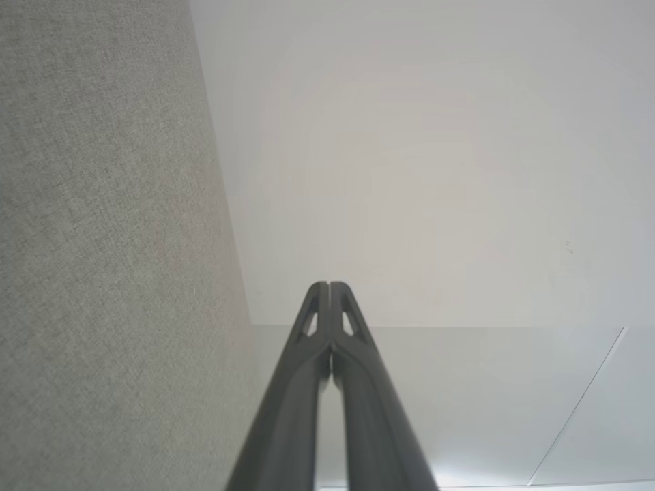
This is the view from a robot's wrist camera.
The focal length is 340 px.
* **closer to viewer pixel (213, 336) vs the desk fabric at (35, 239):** the desk fabric at (35, 239)
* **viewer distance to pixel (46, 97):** 14.5 centimetres
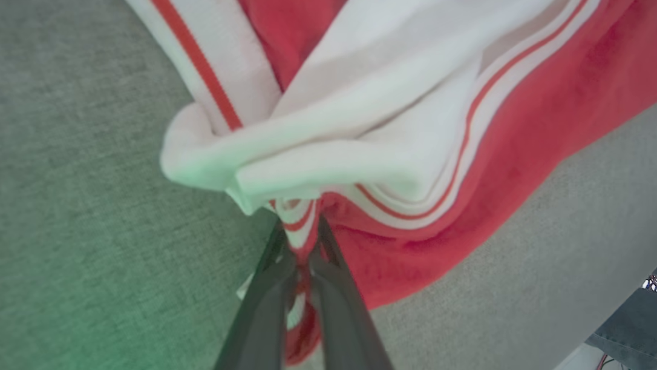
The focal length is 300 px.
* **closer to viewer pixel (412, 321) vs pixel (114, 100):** pixel (114, 100)
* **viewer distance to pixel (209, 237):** 8.4 centimetres
